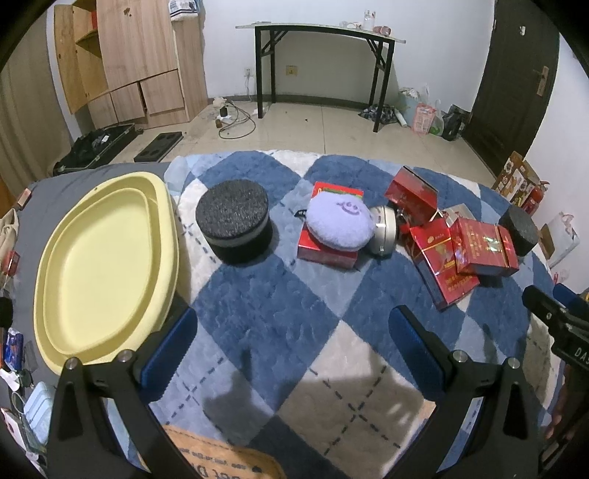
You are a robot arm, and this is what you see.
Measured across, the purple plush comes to 5.8 cm.
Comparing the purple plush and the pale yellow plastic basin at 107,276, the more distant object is the pale yellow plastic basin.
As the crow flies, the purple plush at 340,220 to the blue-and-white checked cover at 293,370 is 12.5 cm.
